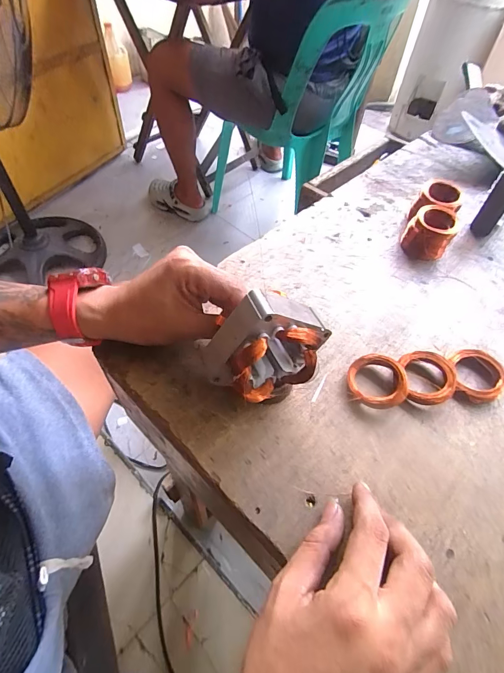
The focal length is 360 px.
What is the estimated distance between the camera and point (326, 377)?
0.331m

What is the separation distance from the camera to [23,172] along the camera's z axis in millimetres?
1437

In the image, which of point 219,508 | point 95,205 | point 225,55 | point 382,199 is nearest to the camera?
point 219,508

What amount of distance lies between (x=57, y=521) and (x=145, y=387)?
200 millimetres

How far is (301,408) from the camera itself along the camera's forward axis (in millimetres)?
311

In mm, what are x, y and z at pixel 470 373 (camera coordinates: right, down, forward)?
(204, 35, 341)

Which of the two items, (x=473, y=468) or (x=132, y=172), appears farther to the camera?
(x=132, y=172)

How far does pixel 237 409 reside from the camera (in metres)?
0.307

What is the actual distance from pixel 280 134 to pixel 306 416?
1.057 meters

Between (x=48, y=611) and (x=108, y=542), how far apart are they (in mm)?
414

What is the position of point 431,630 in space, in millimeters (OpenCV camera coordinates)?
(96, 158, 196)

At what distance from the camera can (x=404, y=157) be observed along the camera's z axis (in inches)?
22.57

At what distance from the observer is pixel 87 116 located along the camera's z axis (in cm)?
147.8

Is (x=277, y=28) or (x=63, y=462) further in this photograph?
(x=277, y=28)

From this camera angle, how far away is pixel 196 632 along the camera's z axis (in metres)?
0.600

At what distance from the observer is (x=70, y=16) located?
1296mm

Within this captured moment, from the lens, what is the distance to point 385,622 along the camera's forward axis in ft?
0.614

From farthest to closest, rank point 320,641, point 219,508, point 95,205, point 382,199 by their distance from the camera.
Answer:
point 95,205 → point 382,199 → point 219,508 → point 320,641

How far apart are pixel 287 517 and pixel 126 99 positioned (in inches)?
101.14

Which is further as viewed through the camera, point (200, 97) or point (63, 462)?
point (200, 97)

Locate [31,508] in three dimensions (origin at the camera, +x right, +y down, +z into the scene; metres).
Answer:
(-0.212, 0.165, 0.352)

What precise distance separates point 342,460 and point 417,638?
4.51 inches

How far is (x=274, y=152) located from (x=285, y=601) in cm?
185.2
